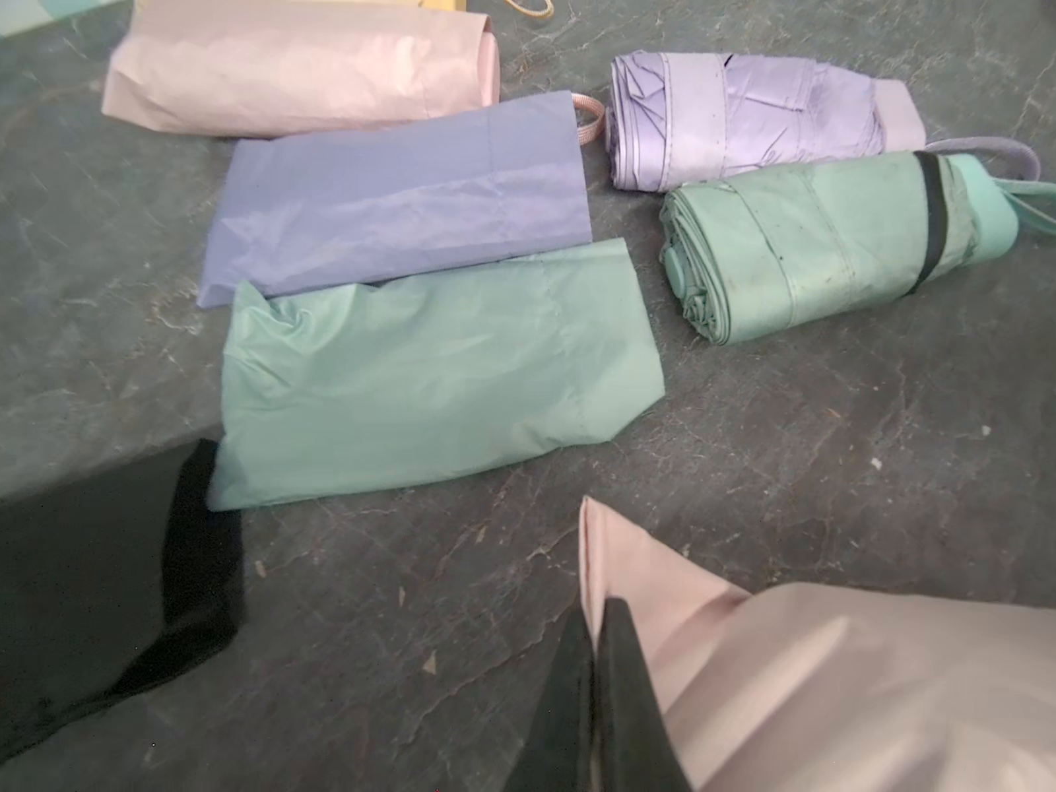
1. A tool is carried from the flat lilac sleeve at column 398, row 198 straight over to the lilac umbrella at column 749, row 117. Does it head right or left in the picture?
right
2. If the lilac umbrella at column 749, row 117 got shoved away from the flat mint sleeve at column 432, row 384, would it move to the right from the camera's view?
yes
